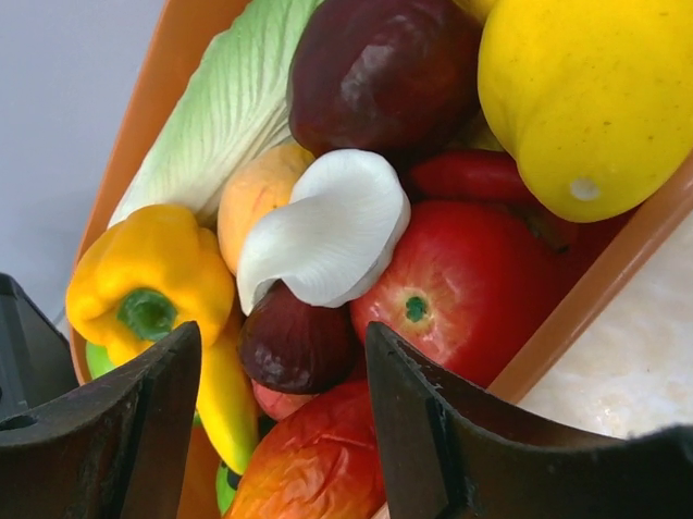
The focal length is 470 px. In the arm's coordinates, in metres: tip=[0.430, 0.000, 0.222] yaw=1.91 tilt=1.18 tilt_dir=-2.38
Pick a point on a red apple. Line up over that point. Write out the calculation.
Red apple: at (467, 293)
Spot straight below the gripper: (329, 329)
Gap right in the picture: about 0.040 m
Gap up in the picture: about 0.012 m
Picture right, in the arm's axes = (cos(yaw), sin(yaw)) = (cos(1.91), sin(1.91)) = (-0.333, 0.943)
Picture up, in the arm's axes = (-sin(yaw), cos(yaw)) = (-0.943, -0.333)
Move = gap right * picture right + gap up * picture up = 0.040 * (-0.333, 0.943) + 0.012 * (-0.943, -0.333) = (-0.025, 0.034) m
Goal = tip + move = (0.430, 0.000) + (-0.025, 0.034) = (0.405, 0.034) m
Length of the move = sqrt((-0.025)^2 + 0.034^2) = 0.042 m
Lined up to begin with (within 0.02 m)? 0.042 >= 0.02, so no
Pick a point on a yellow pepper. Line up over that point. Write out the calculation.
Yellow pepper: at (150, 283)
Spot straight below the gripper: (329, 329)
Gap right in the picture: about -0.081 m
Gap up in the picture: about 0.020 m
Picture right, in the arm's axes = (cos(yaw), sin(yaw)) = (cos(1.91), sin(1.91)) = (-0.333, 0.943)
Picture up, in the arm's axes = (-sin(yaw), cos(yaw)) = (-0.943, -0.333)
Move = gap right * picture right + gap up * picture up = -0.081 * (-0.333, 0.943) + 0.020 * (-0.943, -0.333) = (0.008, -0.083) m
Goal = tip + move = (0.430, 0.000) + (0.008, -0.083) = (0.438, -0.083) m
Length of the move = sqrt(0.008^2 + (-0.083)^2) = 0.083 m
Lined up to begin with (within 0.02 m)? 0.083 >= 0.02, so no
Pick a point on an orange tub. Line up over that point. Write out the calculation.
Orange tub: at (172, 48)
Spot straight below the gripper: (329, 329)
Gap right in the picture: about -0.130 m
Gap up in the picture: about 0.169 m
Picture right, in the arm's axes = (cos(yaw), sin(yaw)) = (cos(1.91), sin(1.91)) = (-0.333, 0.943)
Picture up, in the arm's axes = (-sin(yaw), cos(yaw)) = (-0.943, -0.333)
Move = gap right * picture right + gap up * picture up = -0.130 * (-0.333, 0.943) + 0.169 * (-0.943, -0.333) = (-0.116, -0.179) m
Goal = tip + move = (0.430, 0.000) + (-0.116, -0.179) = (0.314, -0.179) m
Length of the move = sqrt((-0.116)^2 + (-0.179)^2) = 0.213 m
Lined up to begin with (within 0.02 m)? 0.213 >= 0.02, so no
